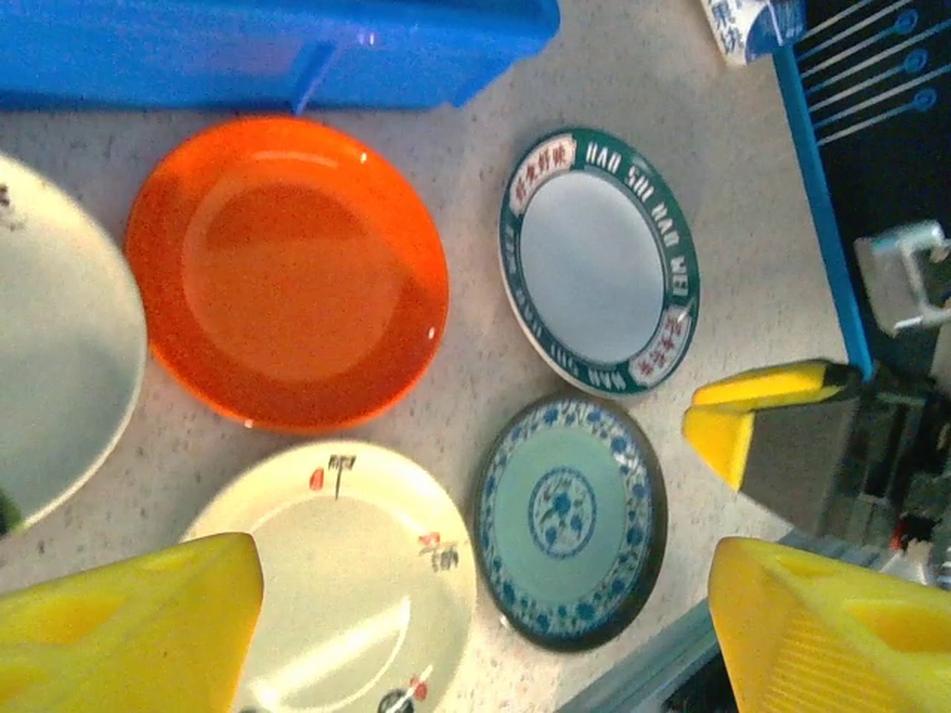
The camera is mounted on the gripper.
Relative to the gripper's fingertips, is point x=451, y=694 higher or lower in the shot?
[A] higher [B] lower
[B] lower
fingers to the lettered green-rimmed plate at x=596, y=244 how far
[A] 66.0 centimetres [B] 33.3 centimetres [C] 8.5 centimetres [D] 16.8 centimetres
[B] 33.3 centimetres
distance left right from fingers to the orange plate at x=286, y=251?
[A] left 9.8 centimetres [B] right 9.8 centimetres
[A] left 9.8 centimetres
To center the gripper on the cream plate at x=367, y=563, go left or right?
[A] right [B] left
[B] left
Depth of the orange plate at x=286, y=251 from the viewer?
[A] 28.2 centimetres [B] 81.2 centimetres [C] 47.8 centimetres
[A] 28.2 centimetres
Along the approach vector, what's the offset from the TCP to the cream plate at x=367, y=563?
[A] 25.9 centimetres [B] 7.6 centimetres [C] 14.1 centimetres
[C] 14.1 centimetres
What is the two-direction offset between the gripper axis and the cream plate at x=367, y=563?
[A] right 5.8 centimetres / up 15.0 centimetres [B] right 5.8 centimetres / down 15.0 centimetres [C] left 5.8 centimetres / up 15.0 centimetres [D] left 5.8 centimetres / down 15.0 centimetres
[D] left 5.8 centimetres / down 15.0 centimetres
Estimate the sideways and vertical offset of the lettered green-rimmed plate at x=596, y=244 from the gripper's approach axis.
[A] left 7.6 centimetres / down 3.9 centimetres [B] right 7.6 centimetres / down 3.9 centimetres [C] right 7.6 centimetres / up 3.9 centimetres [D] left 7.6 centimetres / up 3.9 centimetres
[B] right 7.6 centimetres / down 3.9 centimetres
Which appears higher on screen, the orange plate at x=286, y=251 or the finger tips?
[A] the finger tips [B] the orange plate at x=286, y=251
[B] the orange plate at x=286, y=251
